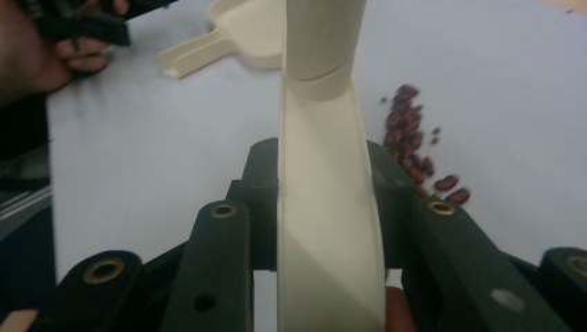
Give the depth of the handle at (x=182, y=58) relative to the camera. 31.8 cm
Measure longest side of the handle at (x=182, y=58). 8.6 cm
